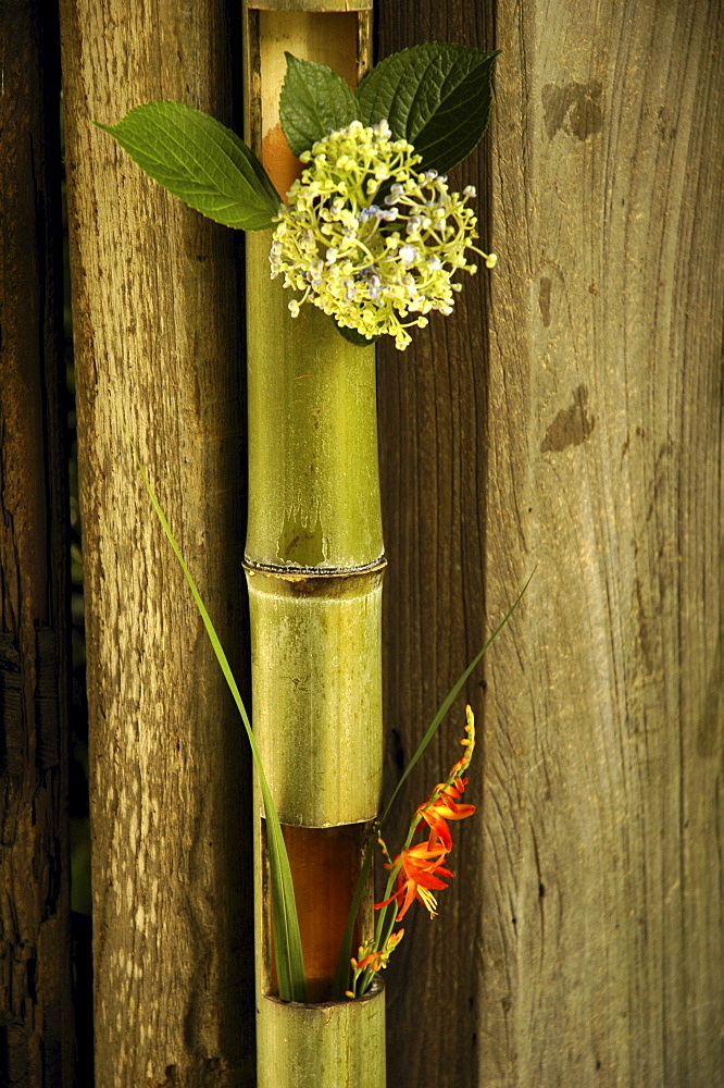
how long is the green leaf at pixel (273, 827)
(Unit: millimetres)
My estimate is 354 millimetres.
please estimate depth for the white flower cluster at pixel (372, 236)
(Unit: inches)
About 34.0 inches.
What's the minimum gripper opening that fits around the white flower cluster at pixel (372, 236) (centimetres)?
Somewhere near 12.0 centimetres.
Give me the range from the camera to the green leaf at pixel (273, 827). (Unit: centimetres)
91.7 centimetres, roughly.
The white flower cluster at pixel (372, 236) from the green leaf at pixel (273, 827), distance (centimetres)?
I'd say 35.7 centimetres.
